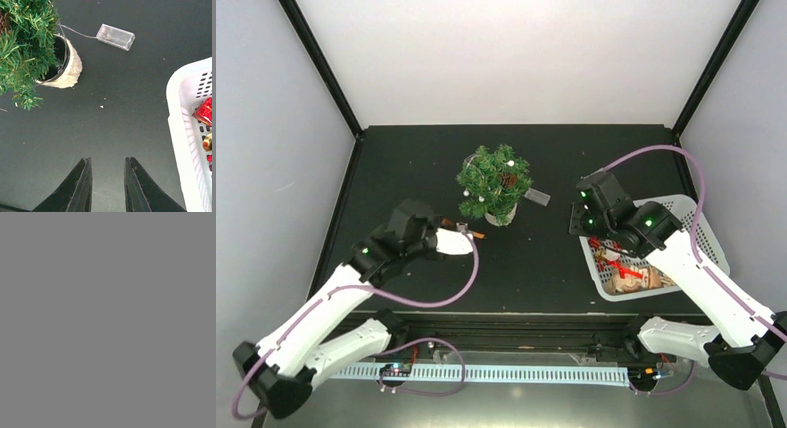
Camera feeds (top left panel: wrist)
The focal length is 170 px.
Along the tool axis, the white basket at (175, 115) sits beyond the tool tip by 11.9 centimeters.
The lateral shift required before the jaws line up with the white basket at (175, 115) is 8.6 centimeters to the right.
